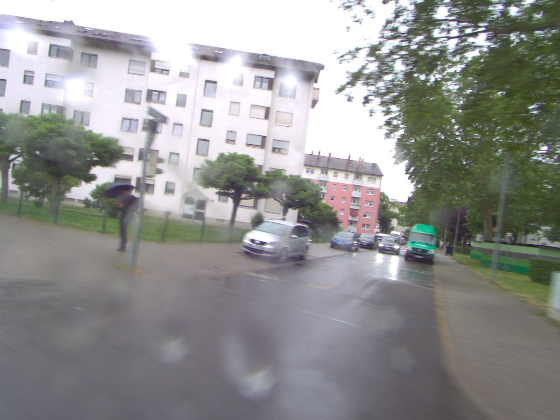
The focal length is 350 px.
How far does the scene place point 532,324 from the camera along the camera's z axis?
7.83 meters

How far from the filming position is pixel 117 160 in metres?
17.8

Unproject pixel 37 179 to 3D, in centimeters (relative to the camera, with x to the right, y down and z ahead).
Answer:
(-1463, -181, 2007)

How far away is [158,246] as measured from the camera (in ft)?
39.3

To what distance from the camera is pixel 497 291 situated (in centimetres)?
1346

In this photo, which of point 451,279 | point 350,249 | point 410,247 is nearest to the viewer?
point 451,279

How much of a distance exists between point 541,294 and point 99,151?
1986 centimetres

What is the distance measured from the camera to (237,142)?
33212 mm

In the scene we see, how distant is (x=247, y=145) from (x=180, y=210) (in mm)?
10464

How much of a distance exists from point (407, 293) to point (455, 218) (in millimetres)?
54839

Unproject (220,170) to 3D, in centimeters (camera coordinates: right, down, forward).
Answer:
(-350, -219, 1995)

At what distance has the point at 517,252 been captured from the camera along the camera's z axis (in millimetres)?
27400

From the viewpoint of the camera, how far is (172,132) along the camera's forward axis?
32624 millimetres

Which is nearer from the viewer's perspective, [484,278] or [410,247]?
[484,278]

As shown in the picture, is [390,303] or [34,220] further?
[34,220]

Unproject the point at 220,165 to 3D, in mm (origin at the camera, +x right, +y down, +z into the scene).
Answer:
(-3619, -2596, 20822)

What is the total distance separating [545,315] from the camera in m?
8.90

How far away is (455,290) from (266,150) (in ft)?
79.9

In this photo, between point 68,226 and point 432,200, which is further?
point 432,200

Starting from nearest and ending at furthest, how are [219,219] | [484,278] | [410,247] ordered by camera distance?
[484,278] < [410,247] < [219,219]

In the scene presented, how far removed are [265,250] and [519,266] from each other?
2311 centimetres

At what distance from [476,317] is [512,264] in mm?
24024

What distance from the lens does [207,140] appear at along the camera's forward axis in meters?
33.0
